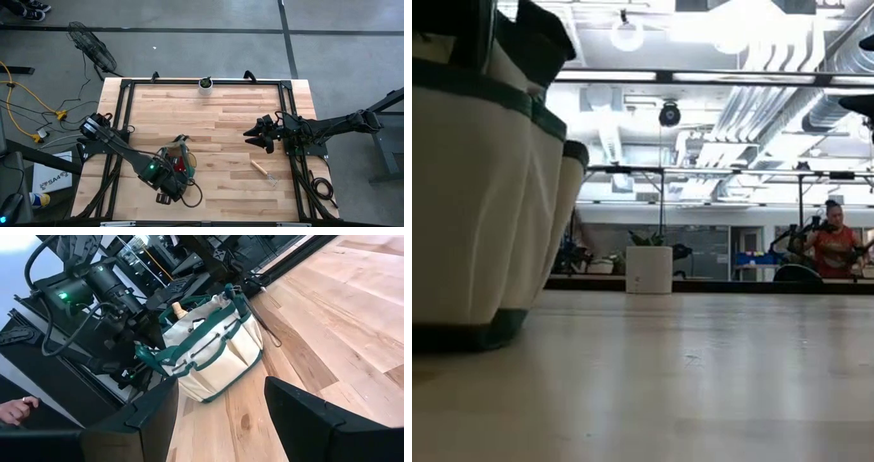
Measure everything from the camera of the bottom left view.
how much to nudge the hand left or right for the wooden handle at (x=179, y=310)
In m, please. Answer: left 0.072
Distance the end effector must still advance to come level with the wooden handle at (x=179, y=310), in m? Just the number. Answer: 0.364
